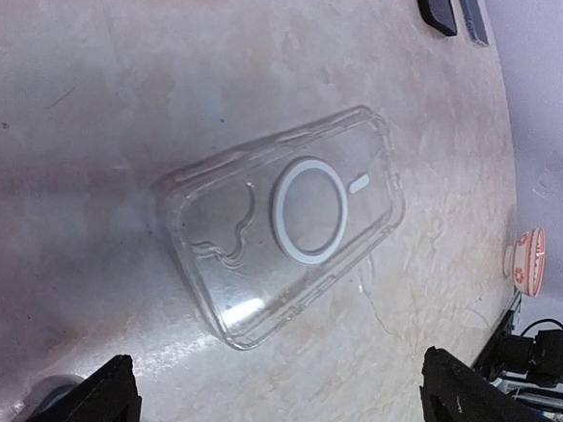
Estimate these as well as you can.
please estimate depth for the spot at (442,71)
Tell me briefly.
Answer:
In camera coordinates, the spot at (442,71) has a depth of 0.299 m.
Estimate the true distance between the spot at (80,81) and the spot at (442,71). Tell me briefly.
Answer:
The spot at (442,71) lies at a distance from the spot at (80,81) of about 0.320 m.
Assess if the spot at (250,351) is at a larger distance from the camera than the spot at (42,209). Reply YES or NO.
Answer:
YES.
